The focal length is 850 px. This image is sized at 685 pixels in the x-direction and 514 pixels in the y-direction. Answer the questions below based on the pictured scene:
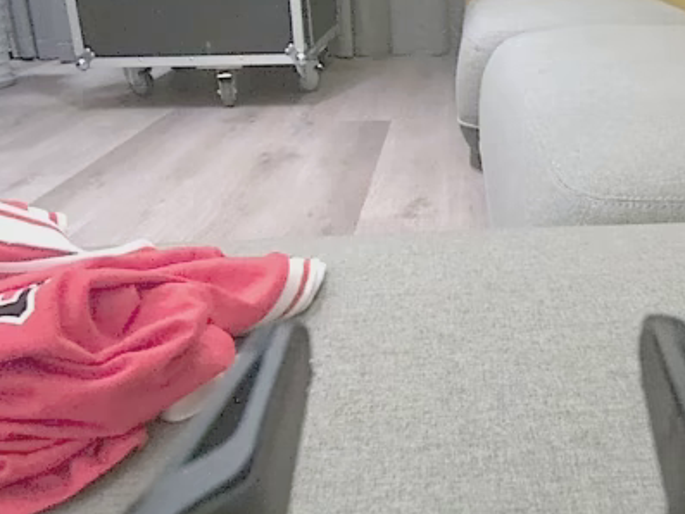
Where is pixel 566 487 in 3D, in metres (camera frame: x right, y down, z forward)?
(0.074, 0.076, 0.270)

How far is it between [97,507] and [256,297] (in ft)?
0.379

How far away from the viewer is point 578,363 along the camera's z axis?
0.338 metres

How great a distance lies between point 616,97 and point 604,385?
0.711 m

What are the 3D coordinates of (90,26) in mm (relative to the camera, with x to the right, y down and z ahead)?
(-785, -730, 2827)

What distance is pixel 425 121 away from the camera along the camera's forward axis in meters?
2.543

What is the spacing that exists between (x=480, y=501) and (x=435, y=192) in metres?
1.623

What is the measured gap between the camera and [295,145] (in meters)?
2.325

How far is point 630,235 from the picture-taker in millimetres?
481

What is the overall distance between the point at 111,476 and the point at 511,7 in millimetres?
2058

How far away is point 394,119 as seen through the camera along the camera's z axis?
8.547 ft

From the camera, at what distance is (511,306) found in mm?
396

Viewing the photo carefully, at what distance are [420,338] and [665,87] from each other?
727mm

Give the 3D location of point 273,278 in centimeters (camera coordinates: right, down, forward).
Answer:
(-2.9, 1.0, 38.6)

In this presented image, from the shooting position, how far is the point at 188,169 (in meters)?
2.166

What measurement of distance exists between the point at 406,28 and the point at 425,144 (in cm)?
171.3

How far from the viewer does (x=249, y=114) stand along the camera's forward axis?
8.966 ft

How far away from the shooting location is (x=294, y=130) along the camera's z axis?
2524mm
